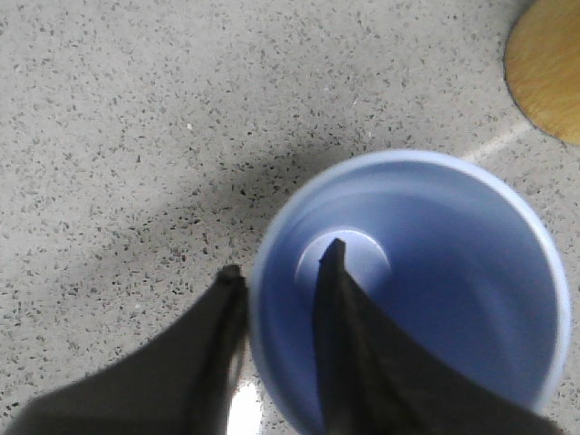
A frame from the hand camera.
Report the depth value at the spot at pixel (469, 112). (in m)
0.222

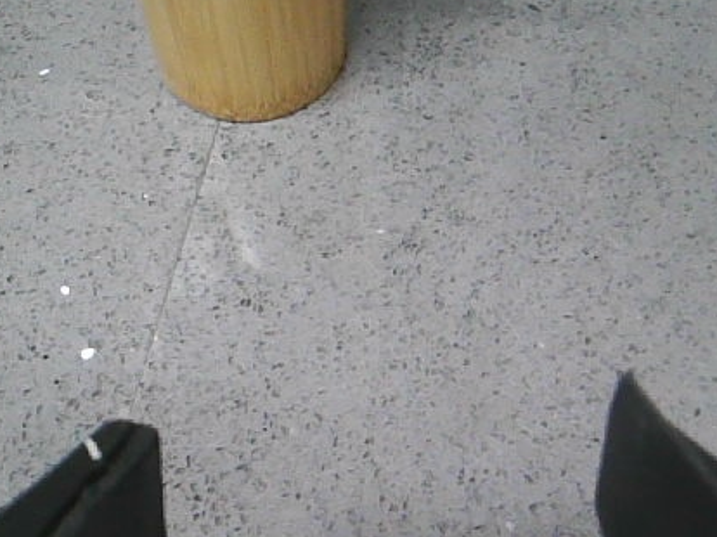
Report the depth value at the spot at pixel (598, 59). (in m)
0.361

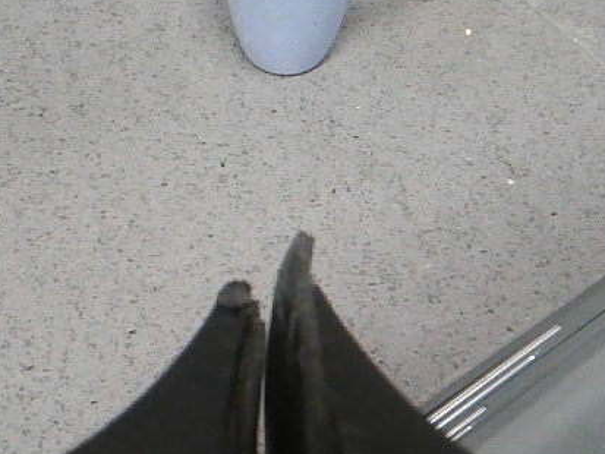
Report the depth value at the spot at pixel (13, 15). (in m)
0.438

